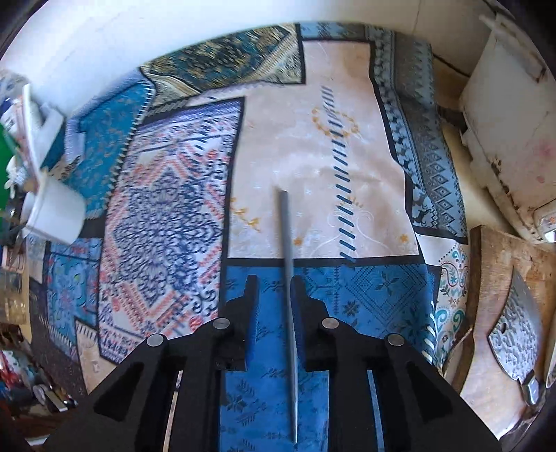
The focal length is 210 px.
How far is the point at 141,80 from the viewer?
0.794 ft

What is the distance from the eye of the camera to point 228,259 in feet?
0.59

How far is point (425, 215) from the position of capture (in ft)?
0.52

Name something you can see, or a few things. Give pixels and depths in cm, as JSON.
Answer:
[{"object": "slim grey chopstick", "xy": [288, 264], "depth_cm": 17.1}]

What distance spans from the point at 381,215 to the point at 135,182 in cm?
26.9

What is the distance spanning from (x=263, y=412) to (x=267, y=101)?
32.2 centimetres

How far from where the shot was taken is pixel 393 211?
16.6 cm

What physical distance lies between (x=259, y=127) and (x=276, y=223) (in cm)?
10.9

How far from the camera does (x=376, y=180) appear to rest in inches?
6.95

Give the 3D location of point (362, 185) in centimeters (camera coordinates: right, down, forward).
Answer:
(8.2, -4.0, 17.9)

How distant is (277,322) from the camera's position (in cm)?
16.1

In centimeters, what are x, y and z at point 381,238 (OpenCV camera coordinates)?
(9.3, 0.8, 16.4)

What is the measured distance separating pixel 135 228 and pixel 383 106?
0.32 meters

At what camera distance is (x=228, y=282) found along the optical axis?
175 mm

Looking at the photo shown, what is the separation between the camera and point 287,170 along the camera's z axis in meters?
0.19

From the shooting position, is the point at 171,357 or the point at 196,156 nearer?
the point at 171,357

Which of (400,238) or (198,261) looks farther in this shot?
(198,261)

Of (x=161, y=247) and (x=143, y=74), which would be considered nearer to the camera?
(x=161, y=247)
